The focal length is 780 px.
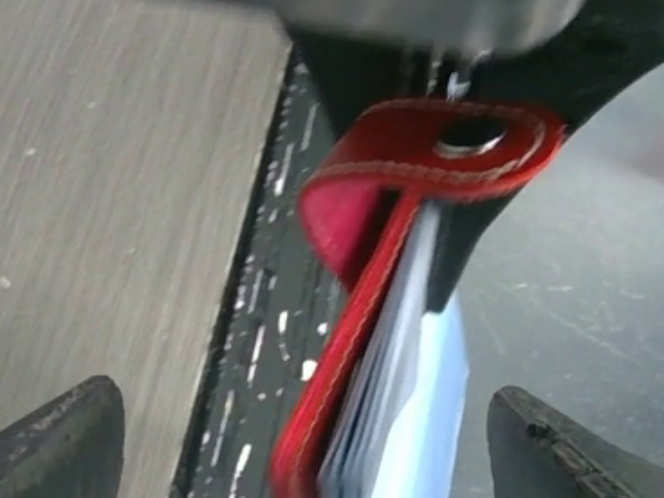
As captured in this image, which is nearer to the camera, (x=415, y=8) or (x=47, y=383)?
(x=415, y=8)

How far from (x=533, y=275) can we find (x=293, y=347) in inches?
8.41

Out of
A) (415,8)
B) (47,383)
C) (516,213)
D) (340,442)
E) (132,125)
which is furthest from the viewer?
(516,213)

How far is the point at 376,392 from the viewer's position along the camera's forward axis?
13.4 cm

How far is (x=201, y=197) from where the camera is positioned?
47.7cm

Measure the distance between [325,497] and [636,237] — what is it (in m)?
0.583

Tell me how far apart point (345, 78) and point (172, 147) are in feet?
1.206

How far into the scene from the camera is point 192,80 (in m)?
0.506

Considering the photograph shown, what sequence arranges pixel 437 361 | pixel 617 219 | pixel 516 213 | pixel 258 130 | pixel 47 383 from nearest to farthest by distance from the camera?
pixel 437 361 < pixel 47 383 < pixel 258 130 < pixel 516 213 < pixel 617 219

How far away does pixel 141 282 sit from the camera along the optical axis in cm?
43.9

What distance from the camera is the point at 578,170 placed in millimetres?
656

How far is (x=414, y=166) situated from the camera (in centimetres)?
11.0

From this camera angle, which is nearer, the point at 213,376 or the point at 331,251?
the point at 331,251

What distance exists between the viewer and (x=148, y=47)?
0.499m

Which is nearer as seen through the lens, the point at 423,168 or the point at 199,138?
the point at 423,168

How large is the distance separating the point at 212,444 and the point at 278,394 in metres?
0.051

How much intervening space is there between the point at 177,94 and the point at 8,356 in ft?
0.648

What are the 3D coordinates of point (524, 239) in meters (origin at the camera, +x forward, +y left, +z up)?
(0.595, -0.145, 0.007)

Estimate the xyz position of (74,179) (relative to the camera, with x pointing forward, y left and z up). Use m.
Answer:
(0.442, 0.146, 0.039)

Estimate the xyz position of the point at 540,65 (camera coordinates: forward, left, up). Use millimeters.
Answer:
(114, -30, 26)

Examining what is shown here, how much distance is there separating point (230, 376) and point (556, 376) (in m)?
0.250

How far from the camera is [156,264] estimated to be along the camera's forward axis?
1.466 feet

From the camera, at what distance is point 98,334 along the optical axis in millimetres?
415
